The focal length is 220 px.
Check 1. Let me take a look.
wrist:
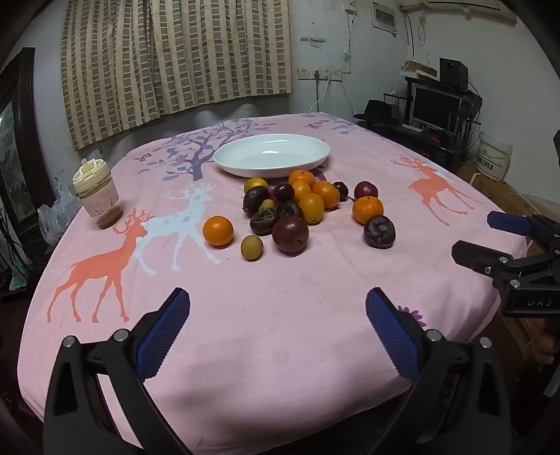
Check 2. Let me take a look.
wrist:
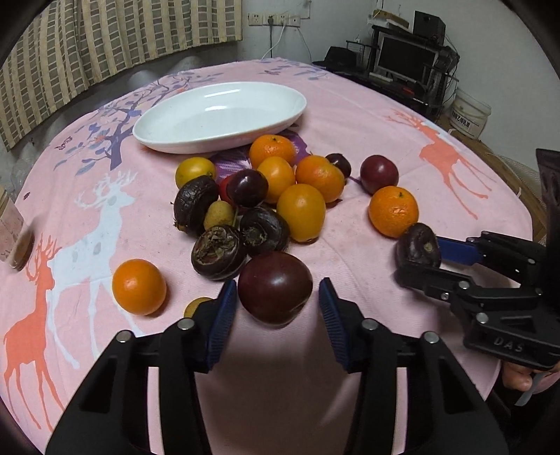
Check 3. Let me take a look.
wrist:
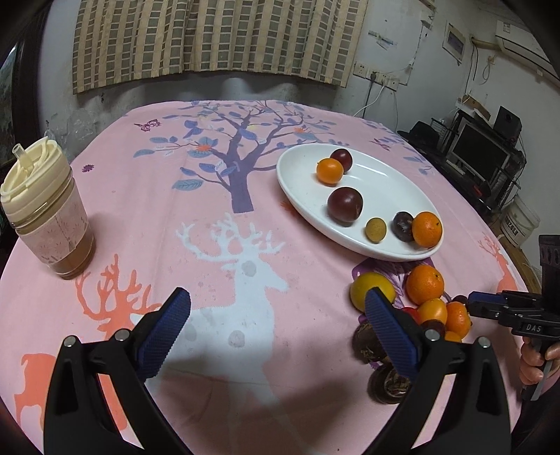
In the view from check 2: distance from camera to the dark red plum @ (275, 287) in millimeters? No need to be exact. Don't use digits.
one hundred five millimetres
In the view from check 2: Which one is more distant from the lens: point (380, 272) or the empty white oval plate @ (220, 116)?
the empty white oval plate @ (220, 116)
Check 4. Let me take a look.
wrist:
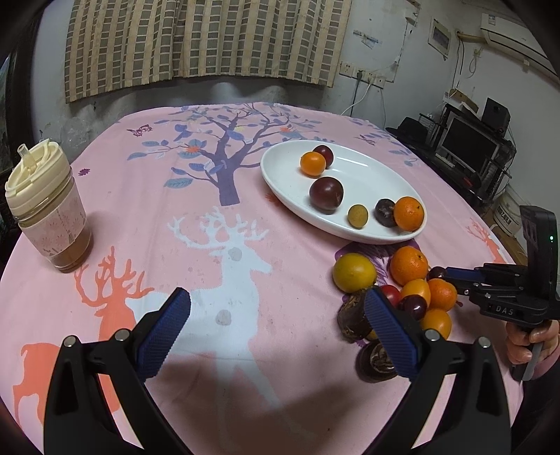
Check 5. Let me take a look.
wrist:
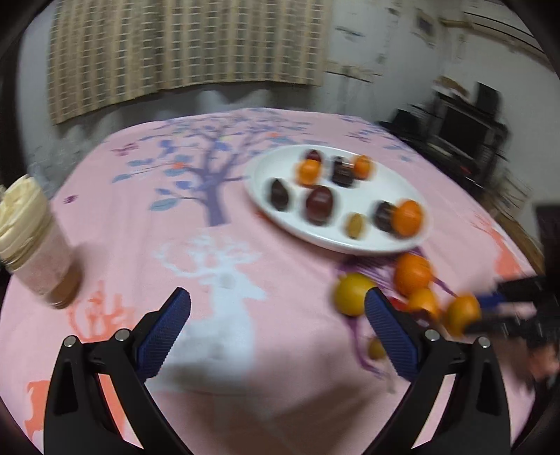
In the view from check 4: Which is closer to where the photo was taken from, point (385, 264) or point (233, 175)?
point (385, 264)
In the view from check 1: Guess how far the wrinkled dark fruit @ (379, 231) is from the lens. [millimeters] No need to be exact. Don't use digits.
two hundred forty millimetres
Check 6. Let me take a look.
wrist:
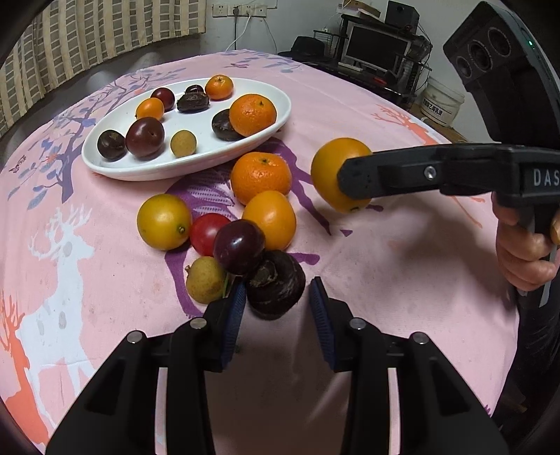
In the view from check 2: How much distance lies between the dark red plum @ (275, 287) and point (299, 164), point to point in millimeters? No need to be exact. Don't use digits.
one hundred eight millimetres
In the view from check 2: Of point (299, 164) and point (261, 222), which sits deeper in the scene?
point (299, 164)
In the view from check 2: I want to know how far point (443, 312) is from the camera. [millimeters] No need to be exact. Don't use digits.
one hundred sixteen millimetres
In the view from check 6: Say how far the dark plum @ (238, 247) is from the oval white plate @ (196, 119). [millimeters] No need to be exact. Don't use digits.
two hundred twenty-three millimetres
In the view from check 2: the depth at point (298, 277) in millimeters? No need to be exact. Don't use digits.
one hundred ten millimetres
